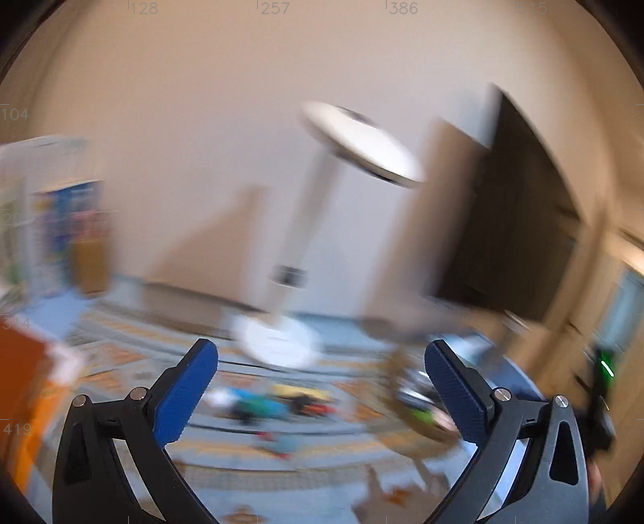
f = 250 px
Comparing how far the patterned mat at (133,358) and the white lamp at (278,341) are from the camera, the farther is the white lamp.
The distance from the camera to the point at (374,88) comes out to 16 inches.
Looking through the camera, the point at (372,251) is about 21 inches away.
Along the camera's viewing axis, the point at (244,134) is 15 inches out.
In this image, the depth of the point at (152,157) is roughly 14 inches.
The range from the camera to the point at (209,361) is 4 inches.
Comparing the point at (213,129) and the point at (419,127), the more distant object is the point at (419,127).
